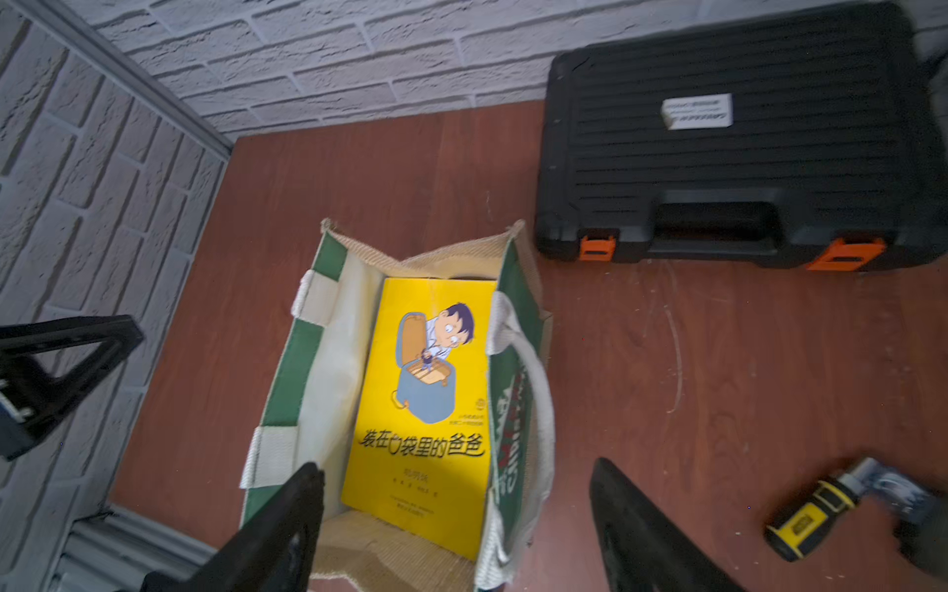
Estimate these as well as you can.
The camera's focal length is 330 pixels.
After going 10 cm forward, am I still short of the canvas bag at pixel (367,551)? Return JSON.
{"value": false}
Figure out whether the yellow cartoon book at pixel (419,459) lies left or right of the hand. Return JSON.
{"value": "left"}
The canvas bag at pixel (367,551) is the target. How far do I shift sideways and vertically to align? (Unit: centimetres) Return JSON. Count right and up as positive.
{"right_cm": -6.9, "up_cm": -17.0}
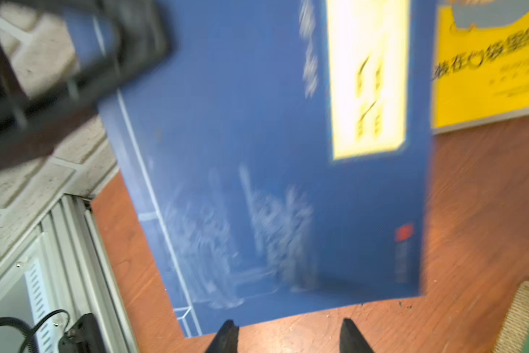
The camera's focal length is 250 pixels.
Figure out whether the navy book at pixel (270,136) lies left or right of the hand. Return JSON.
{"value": "left"}
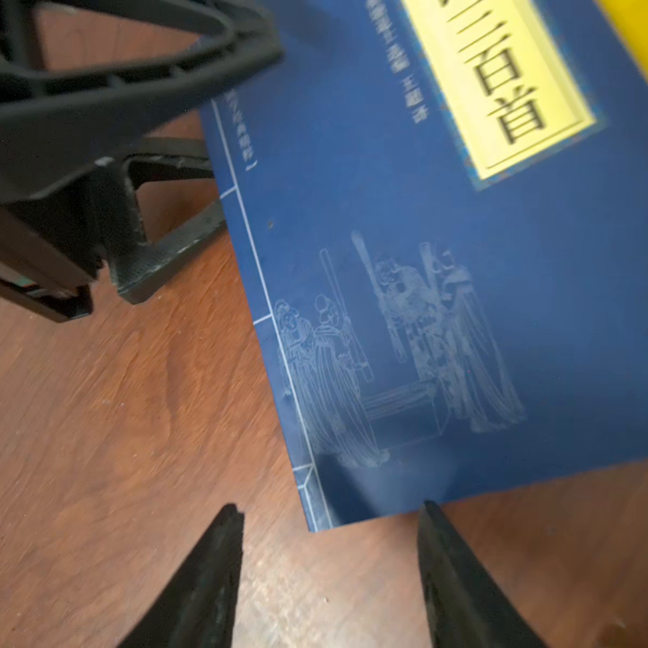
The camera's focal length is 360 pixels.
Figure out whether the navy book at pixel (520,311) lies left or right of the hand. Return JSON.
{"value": "right"}
